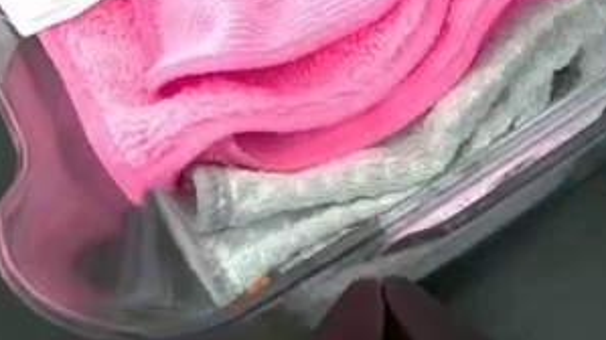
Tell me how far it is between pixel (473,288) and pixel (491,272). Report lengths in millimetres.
~7 mm
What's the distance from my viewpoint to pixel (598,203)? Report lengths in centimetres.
~18.0 cm
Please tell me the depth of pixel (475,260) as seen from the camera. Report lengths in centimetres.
~18.2 cm
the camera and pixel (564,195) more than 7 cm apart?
yes
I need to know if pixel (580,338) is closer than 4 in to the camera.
no
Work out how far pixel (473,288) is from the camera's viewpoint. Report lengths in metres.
~0.180 m
